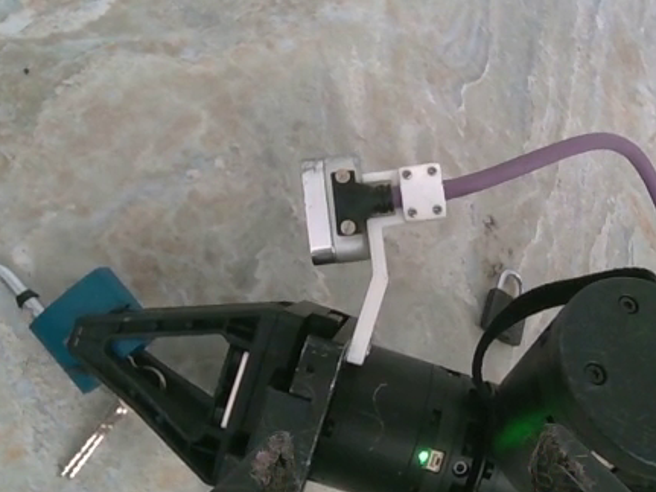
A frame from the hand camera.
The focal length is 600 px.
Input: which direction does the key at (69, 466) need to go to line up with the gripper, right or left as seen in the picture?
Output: right
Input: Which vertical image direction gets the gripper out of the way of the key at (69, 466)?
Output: up
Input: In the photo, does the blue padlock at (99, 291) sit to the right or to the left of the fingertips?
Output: left
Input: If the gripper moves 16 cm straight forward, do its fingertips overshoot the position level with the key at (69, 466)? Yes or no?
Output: yes
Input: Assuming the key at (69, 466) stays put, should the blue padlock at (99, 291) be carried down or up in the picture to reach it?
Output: down
